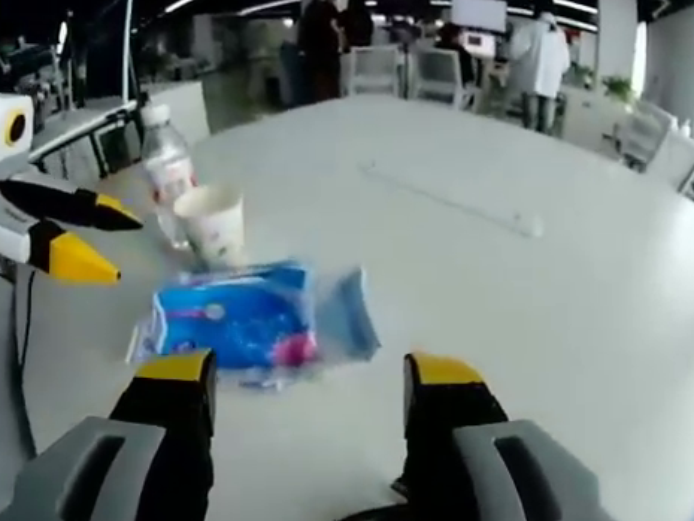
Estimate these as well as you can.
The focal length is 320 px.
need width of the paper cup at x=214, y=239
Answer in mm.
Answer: 61 mm
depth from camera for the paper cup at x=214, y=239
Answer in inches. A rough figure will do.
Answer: 12 in
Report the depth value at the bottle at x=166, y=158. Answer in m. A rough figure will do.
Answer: 0.32 m
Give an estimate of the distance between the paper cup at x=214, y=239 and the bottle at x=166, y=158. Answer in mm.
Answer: 107 mm
